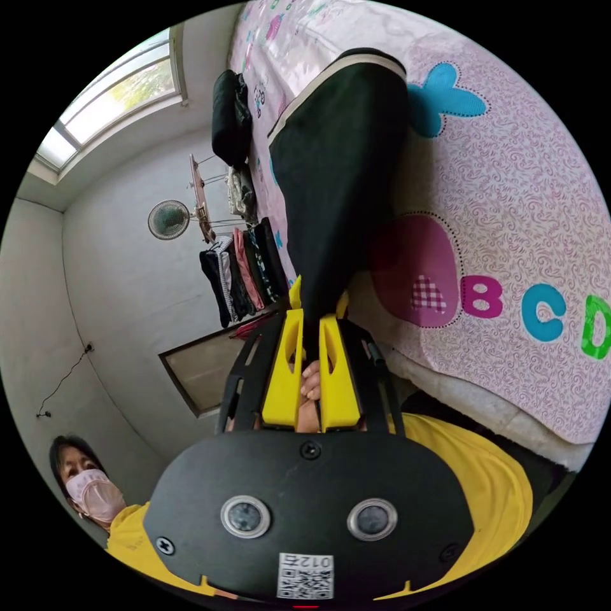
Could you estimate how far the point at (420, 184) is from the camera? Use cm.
Approximately 10.4 cm.

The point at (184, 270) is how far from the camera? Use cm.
The camera is 135.5 cm from the point at (184, 270).

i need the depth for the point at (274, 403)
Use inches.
Approximately 2.5 in.

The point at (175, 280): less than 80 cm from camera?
No.

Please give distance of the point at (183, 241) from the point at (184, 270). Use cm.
approx 25.9 cm

